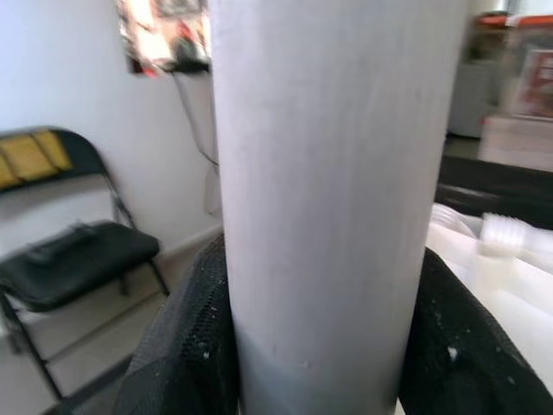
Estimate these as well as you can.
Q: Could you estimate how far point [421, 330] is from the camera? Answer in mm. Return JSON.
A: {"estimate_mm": 63}
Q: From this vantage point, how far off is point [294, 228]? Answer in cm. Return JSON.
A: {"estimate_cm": 5}
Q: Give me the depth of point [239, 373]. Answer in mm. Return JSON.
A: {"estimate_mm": 68}
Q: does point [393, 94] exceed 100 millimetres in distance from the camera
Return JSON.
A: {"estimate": false}
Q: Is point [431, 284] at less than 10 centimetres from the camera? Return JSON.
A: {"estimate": true}
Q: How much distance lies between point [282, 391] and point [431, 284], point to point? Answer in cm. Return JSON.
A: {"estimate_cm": 3}
